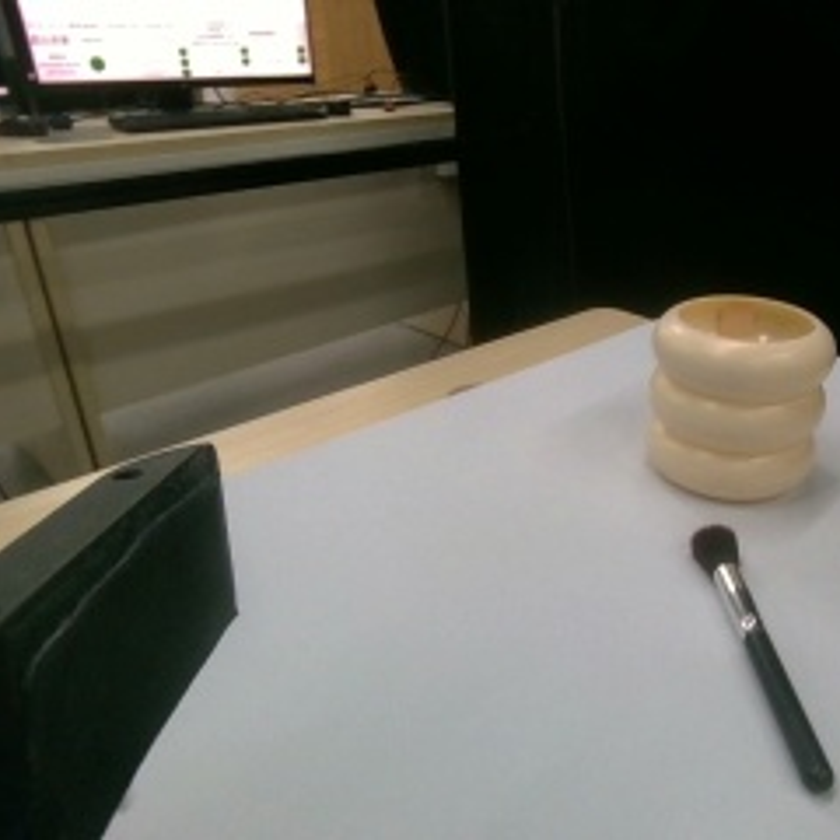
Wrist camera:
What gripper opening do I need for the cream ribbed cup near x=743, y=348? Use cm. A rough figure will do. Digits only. 10
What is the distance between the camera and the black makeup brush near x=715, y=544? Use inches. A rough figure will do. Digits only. 15
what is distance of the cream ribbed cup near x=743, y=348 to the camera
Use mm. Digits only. 405
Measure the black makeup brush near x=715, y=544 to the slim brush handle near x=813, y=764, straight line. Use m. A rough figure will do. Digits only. 0.13
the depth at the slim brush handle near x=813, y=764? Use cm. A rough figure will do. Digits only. 27
